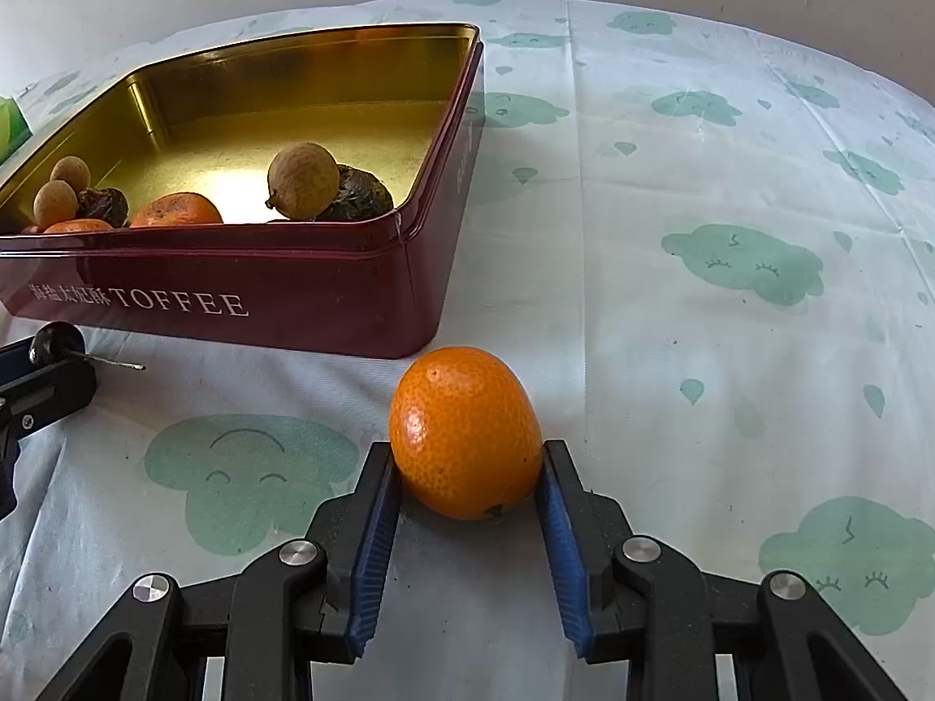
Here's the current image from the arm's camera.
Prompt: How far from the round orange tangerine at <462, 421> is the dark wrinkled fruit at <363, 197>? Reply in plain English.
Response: The 3D distance between the dark wrinkled fruit at <363, 197> and the round orange tangerine at <462, 421> comes to 0.103 metres.

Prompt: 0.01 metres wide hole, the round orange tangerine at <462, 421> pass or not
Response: No

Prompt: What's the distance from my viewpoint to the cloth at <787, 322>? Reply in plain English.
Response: The distance from the camera to the cloth at <787, 322> is 0.156 metres.

